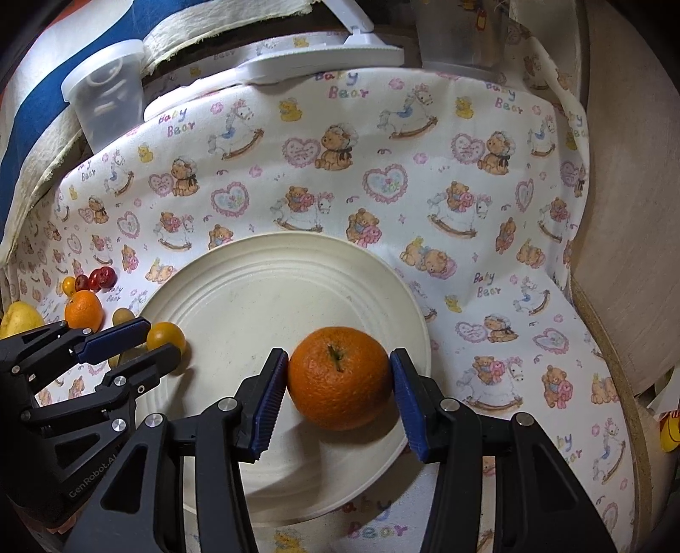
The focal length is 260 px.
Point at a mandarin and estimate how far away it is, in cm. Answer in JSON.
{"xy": [339, 377], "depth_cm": 9.6}
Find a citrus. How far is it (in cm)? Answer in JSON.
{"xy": [167, 336], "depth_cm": 13.9}
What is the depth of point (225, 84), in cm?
17.0
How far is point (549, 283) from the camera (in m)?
0.203
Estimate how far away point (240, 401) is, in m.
0.076
